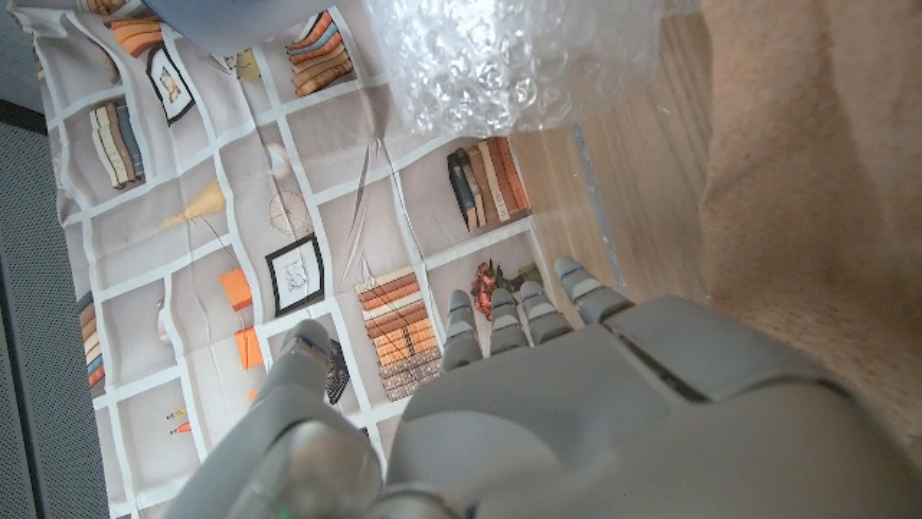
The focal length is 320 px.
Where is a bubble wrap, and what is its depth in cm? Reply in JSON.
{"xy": [504, 65], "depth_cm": 10.3}
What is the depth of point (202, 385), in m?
0.570
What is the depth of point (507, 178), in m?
0.536
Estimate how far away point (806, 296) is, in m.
0.099
